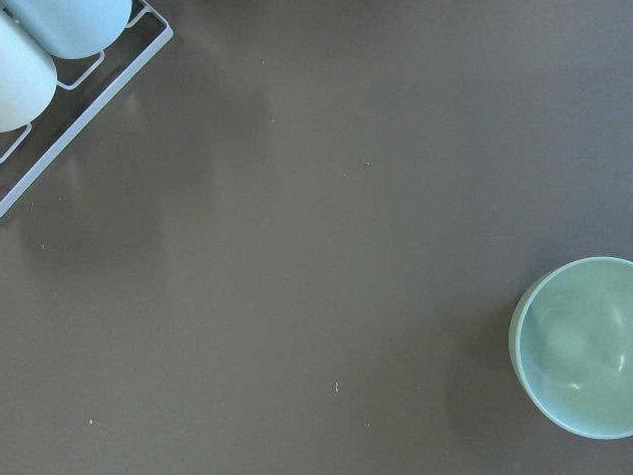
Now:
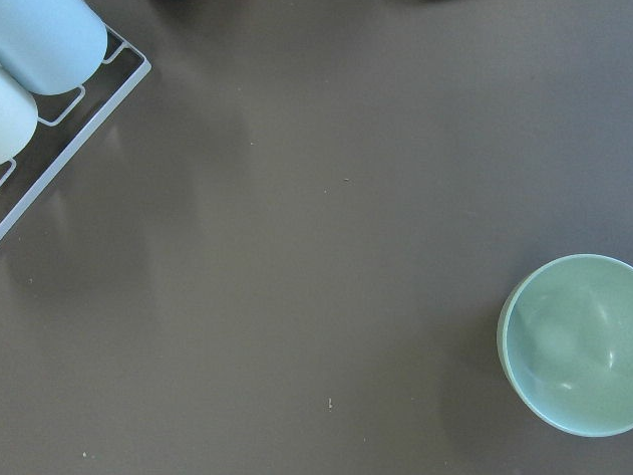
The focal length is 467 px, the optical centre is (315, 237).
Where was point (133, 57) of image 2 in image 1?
[155, 23]
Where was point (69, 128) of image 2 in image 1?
[86, 93]
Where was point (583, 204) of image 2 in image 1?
[607, 204]
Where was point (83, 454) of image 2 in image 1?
[90, 421]
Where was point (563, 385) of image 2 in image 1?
[571, 385]
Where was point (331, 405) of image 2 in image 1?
[337, 389]
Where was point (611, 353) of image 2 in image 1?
[622, 357]
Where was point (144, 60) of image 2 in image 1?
[167, 26]
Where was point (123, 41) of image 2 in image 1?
[146, 5]
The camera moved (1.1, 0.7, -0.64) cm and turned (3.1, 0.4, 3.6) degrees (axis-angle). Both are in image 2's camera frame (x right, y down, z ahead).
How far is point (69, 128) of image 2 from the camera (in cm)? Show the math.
In image 1: (86, 93)
Lens distortion: small
Corrected for the turn = (86, 93) rotated by (-3.1, -0.4, -3.6) degrees = (78, 134)
Shift in x = 78 - 69 = 9 px, too small to triangulate
Depth by eye ≈ 41.3 cm
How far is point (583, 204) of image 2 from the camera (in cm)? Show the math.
In image 1: (607, 204)
Lens distortion: small
Corrected for the turn = (607, 204) rotated by (-3.1, -0.4, -3.6) degrees = (600, 211)
Shift in x = 600 - 583 = 17 px
Pixels from centre = 600 - 315 = 285 px
Depth = (focal length × move right - pixels from centre × move ahead) / shift = (467 × 1.1 - 285 × (-0.64)) / 17 = (513.7 - (-182.4)) / 17 = 696.1 / 17 = 40.9 cm
